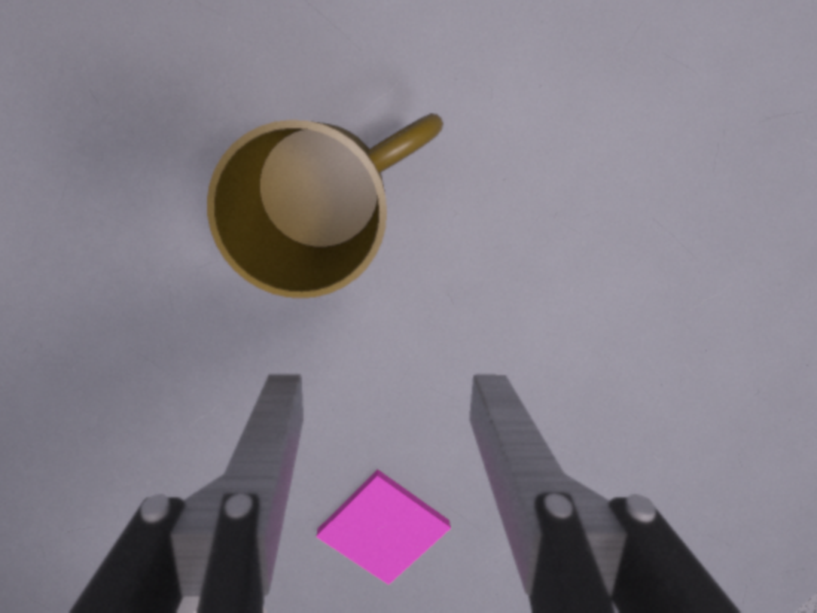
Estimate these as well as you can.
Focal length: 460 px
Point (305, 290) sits 8.0 cm from the gripper's fingertips.
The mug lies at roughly 26.9 cm from the camera.
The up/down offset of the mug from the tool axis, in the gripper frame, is 2.2 cm up.
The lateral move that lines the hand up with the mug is 4.1 cm left.
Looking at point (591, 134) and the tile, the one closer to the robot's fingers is point (591, 134).
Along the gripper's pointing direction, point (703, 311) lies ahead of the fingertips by 15.0 cm.
